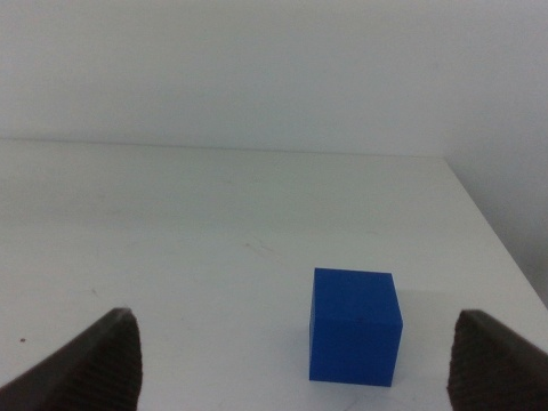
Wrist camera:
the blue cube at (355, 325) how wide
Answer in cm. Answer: about 5.1 centimetres
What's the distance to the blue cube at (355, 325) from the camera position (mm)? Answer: about 286 millimetres
